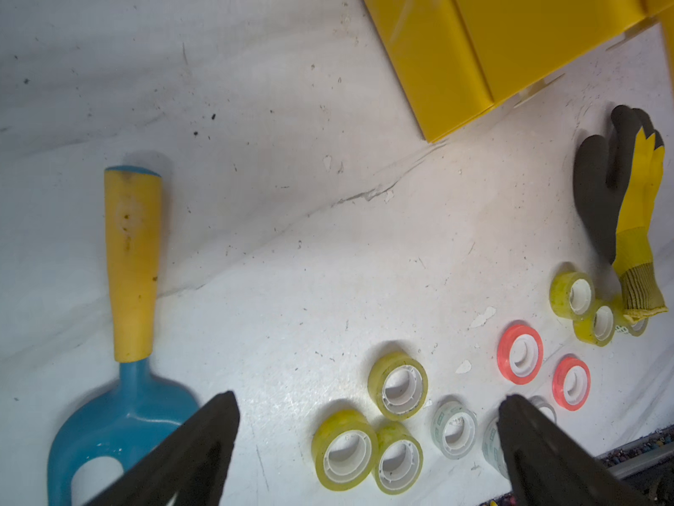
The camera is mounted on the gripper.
Question: Measure how far the yellow-green tape roll seen at (571, 287) is from the gripper's fingertips. In cm, please.
Answer: 28.8 cm

